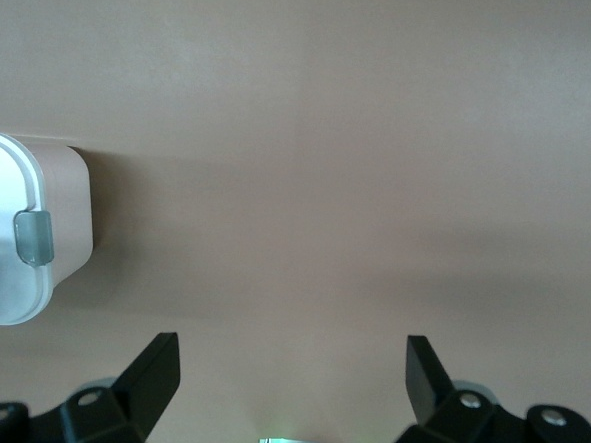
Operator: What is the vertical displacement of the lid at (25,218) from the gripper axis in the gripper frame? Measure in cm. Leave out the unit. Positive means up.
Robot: 1.2
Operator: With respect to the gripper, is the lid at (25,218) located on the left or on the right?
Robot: left
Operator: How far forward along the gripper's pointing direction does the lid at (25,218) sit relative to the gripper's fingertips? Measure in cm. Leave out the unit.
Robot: 28.2
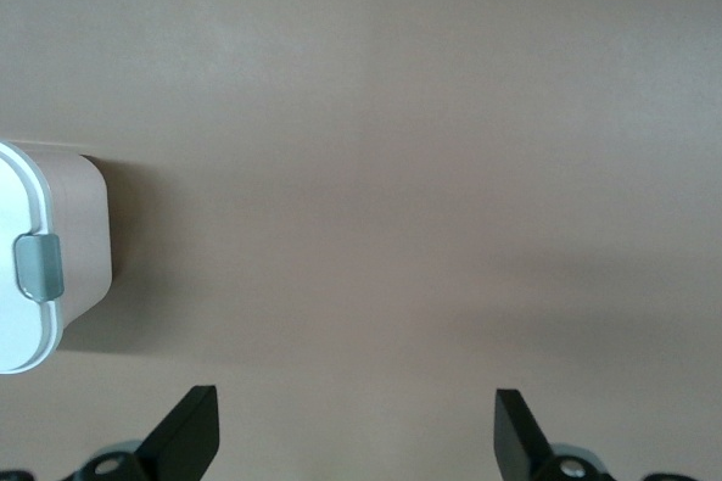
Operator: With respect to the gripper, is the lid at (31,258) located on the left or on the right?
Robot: left
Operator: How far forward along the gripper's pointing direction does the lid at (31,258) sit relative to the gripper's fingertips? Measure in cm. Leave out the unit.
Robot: 27.8
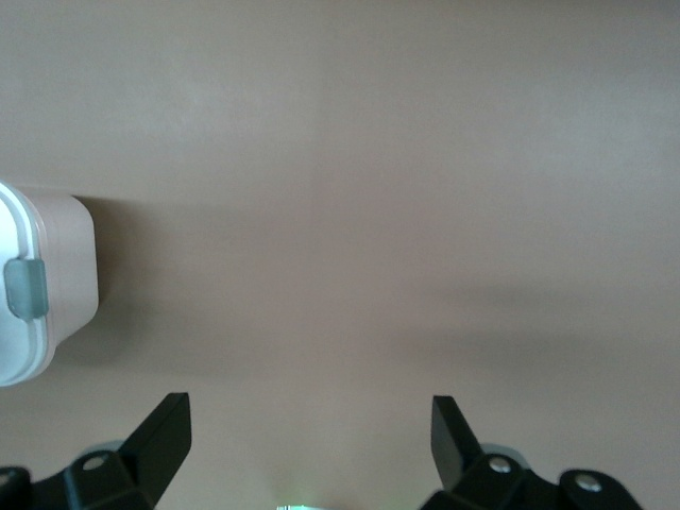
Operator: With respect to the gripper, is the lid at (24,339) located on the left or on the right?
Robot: left
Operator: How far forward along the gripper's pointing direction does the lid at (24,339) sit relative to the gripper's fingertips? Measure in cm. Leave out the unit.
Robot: 24.1
